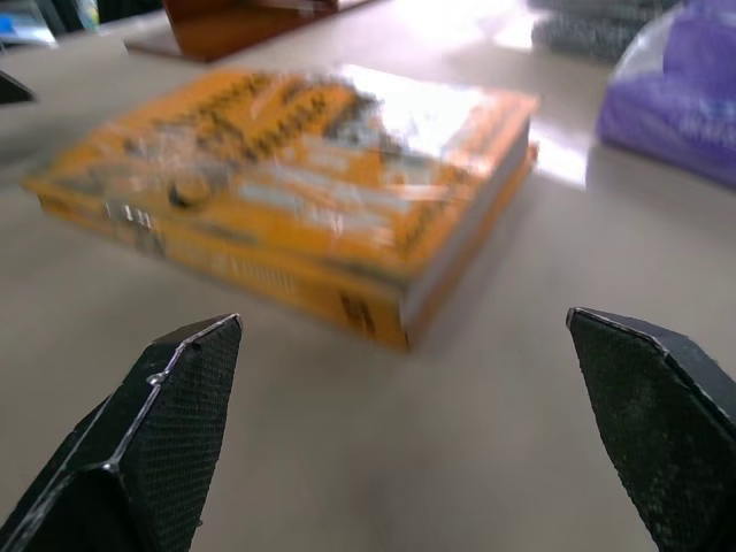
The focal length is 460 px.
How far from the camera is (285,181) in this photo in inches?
7.46

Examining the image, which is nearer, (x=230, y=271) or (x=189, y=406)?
(x=189, y=406)

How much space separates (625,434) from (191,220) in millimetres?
157

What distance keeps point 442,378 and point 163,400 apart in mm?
100

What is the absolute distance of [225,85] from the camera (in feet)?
0.884

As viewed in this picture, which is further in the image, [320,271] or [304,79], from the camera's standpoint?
[304,79]

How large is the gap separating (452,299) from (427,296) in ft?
0.079

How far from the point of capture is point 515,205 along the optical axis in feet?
0.706

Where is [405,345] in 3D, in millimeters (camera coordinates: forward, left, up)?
(153, -15, -24)

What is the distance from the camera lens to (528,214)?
0.209m

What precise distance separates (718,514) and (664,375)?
0.062ft

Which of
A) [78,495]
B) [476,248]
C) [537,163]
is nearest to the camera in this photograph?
[78,495]

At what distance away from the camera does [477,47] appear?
390mm

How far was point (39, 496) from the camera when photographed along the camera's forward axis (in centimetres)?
5.5

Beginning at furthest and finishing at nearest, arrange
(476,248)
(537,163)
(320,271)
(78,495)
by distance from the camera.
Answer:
(537,163) > (476,248) > (320,271) > (78,495)

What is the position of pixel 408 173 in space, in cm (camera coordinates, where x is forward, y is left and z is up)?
(18.2, -1.9, 4.1)

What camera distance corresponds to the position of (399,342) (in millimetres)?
152

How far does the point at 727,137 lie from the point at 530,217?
8.8 cm

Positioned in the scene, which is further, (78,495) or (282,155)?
(282,155)

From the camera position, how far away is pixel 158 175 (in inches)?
8.03

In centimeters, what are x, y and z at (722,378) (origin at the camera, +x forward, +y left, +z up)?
(6.6, -5.3, -1.5)

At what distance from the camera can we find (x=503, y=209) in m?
0.208

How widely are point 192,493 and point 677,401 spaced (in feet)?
0.248
